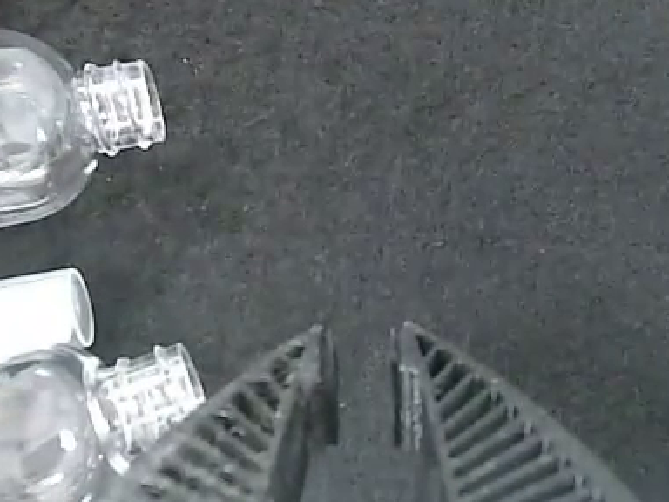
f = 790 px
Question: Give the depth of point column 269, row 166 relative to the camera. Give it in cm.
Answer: About 19.8 centimetres.

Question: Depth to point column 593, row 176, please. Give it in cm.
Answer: About 19.4 centimetres.

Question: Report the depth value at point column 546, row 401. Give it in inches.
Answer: About 6.8 inches.

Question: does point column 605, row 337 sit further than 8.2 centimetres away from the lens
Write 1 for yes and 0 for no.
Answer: 1

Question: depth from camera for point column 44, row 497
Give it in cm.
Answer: About 14.5 centimetres.

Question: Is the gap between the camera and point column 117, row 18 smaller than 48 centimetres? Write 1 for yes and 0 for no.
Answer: 1

